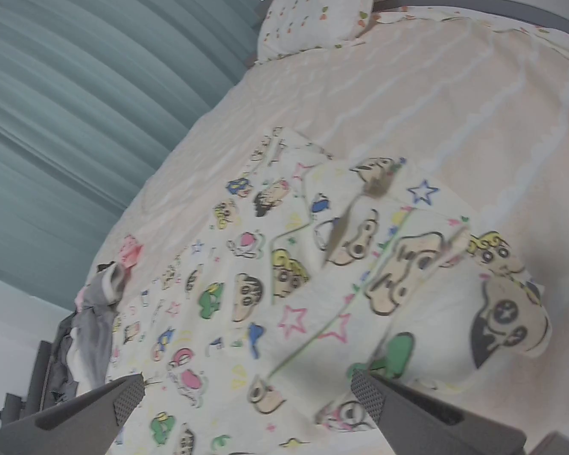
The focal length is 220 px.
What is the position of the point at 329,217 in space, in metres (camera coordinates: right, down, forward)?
(0.040, -0.009, 0.200)

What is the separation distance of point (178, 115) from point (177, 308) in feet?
4.571

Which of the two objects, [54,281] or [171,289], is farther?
[54,281]

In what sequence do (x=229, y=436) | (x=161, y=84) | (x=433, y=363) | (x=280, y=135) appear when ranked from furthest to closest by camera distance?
(x=161, y=84) → (x=280, y=135) → (x=229, y=436) → (x=433, y=363)

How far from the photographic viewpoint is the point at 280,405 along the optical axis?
0.138 meters

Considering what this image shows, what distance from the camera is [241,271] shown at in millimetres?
240

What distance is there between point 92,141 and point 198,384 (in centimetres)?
163.9

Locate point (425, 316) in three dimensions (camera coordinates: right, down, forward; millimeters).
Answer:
(83, 47, 112)

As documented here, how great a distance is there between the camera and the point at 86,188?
47.49 inches

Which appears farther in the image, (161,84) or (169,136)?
(169,136)

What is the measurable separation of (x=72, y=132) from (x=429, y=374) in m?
1.823

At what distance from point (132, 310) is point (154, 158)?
4.283 ft

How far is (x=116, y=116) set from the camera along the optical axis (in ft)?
3.562

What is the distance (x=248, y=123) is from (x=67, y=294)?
2.536 meters

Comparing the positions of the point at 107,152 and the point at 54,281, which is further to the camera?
the point at 54,281

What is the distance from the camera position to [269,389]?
0.150 metres

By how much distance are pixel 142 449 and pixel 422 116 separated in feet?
1.787

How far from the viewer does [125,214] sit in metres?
1.091

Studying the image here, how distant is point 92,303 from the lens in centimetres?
41.9

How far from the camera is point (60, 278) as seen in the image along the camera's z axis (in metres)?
1.426

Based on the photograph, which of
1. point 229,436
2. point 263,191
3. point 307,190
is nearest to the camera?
point 229,436

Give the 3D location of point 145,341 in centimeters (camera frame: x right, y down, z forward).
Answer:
(-22.4, 18.2, 28.2)

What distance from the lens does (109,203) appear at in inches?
52.69
